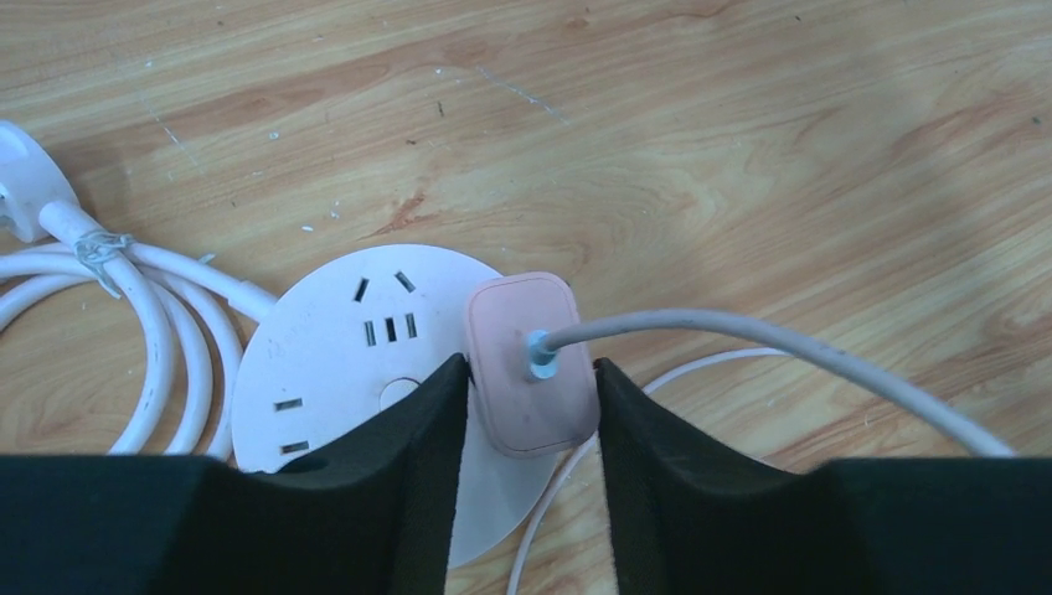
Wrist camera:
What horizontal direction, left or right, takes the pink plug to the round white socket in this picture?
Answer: left
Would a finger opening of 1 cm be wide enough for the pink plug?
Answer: no
